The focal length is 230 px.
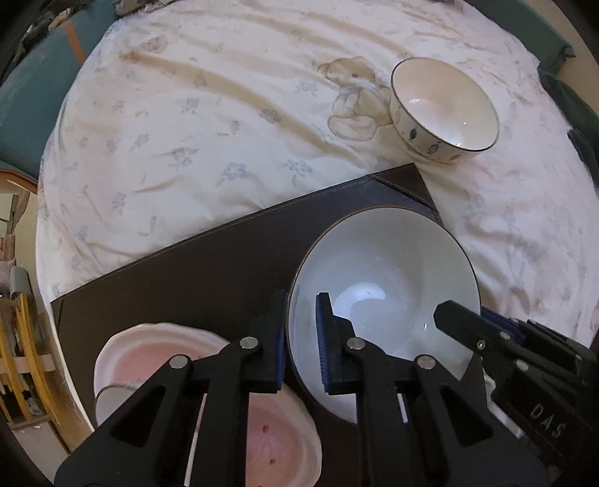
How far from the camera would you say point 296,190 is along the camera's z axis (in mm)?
193

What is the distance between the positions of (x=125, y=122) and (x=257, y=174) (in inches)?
8.84

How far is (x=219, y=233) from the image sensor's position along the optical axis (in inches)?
7.28

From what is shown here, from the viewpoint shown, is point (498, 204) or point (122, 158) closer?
point (498, 204)

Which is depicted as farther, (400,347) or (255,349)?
(400,347)

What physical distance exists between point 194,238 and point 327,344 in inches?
6.04

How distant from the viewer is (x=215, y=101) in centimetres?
21.5

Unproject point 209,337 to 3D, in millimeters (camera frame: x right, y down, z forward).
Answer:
(-58, 60, 127)

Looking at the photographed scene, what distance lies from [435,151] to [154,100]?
33.3 cm

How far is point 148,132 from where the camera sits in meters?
0.211

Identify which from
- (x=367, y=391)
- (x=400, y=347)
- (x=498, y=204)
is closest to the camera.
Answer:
(x=367, y=391)

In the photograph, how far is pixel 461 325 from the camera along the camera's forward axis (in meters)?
0.097

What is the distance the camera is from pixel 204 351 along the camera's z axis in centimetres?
12.9

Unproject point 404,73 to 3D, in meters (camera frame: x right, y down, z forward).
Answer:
(0.097, -0.157, 0.159)

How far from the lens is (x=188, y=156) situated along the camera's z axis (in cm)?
20.2

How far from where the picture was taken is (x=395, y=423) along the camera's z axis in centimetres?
4.0

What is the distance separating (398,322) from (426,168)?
0.145m
